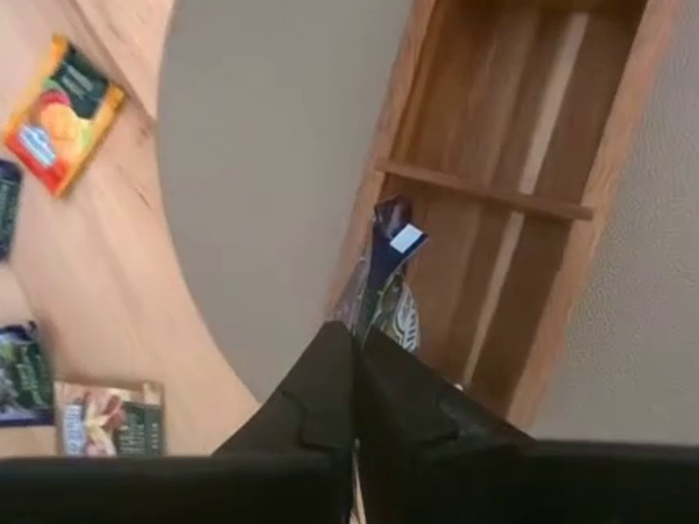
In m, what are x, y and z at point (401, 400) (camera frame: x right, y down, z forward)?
(0.007, 0.019, 0.073)

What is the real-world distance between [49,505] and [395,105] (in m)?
0.174

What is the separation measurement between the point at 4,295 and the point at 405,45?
285 mm

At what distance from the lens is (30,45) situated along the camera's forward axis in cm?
30.0

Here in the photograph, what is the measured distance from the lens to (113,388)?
28.5 cm

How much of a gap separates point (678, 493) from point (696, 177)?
0.203 m

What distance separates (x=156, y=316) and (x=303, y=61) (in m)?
0.152

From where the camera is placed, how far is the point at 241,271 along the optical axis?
26.2cm

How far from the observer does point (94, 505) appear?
0.034 meters

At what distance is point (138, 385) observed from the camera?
28.2 cm

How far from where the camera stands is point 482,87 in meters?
0.218

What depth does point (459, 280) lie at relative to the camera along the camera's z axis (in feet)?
0.725

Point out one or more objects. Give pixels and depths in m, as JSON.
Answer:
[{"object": "dark blue sachet", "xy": [387, 277], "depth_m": 0.112}]

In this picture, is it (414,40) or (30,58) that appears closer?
(414,40)

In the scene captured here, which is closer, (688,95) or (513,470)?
(513,470)

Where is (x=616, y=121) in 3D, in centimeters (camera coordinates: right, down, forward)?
(8.0, -4.2, 16.8)

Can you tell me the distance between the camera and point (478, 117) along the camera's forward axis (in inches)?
8.60

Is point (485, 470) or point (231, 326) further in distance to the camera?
point (231, 326)
